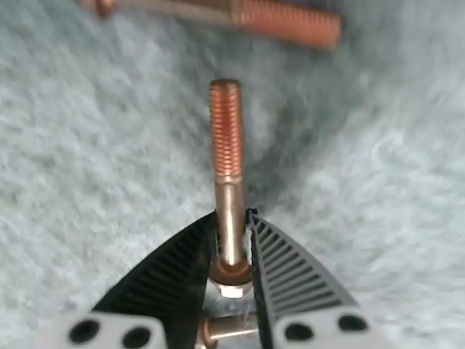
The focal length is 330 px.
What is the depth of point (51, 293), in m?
0.181
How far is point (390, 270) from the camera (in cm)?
13.7
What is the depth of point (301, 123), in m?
0.113
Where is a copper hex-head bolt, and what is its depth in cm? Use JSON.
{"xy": [229, 273], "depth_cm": 12.1}
